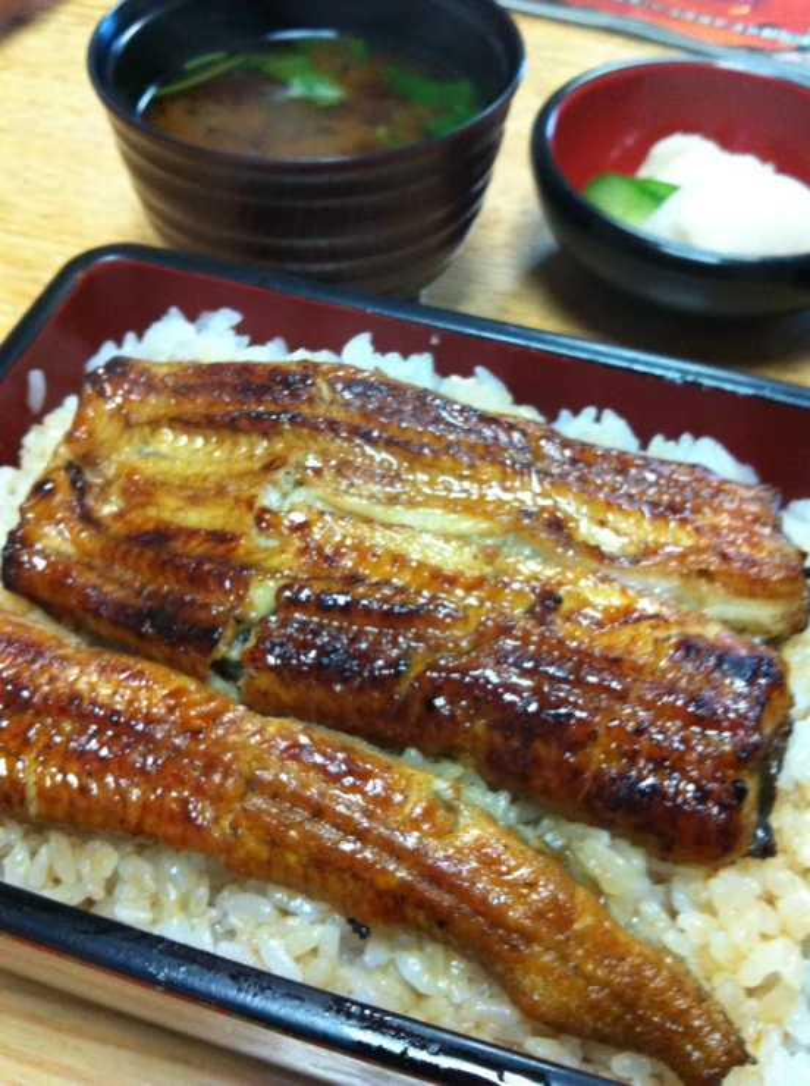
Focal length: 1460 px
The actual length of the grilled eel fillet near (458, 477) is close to 14.0 cm.
